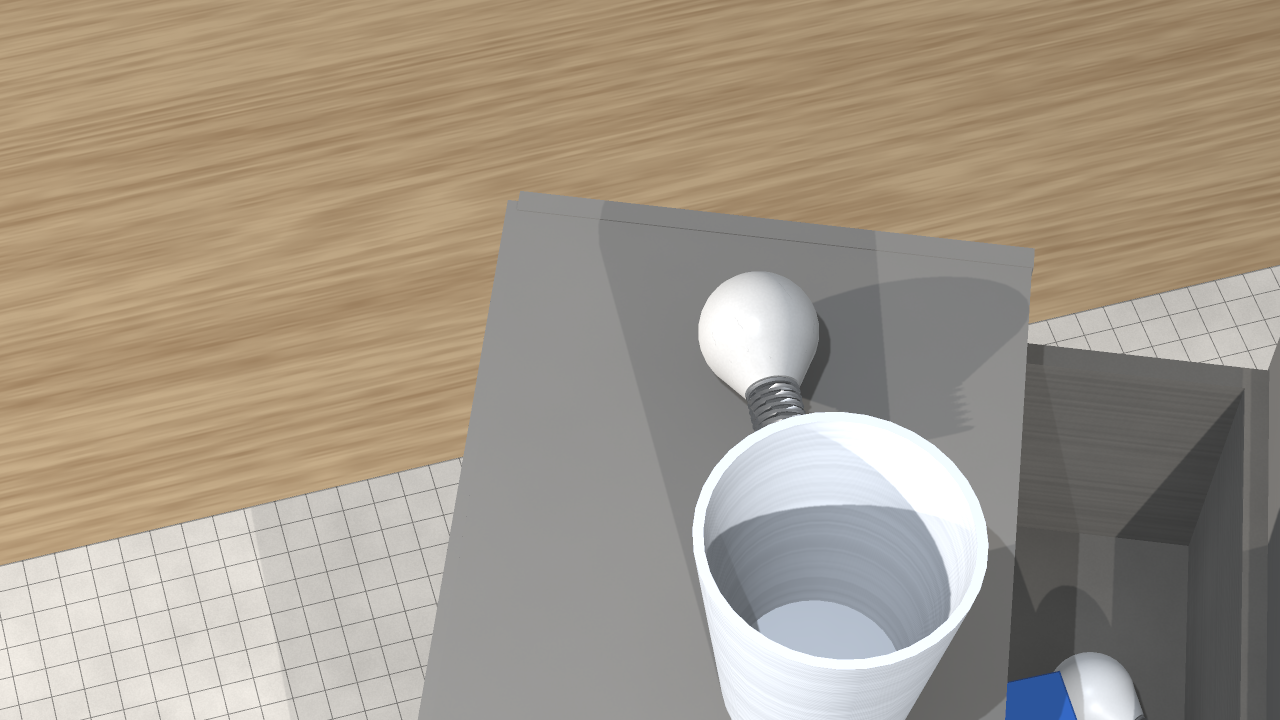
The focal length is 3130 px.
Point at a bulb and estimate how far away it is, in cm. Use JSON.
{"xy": [761, 342], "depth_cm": 95.1}
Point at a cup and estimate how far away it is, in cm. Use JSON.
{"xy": [834, 567], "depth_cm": 92.3}
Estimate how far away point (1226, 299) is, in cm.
153.3
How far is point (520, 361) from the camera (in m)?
0.984
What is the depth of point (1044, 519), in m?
1.112
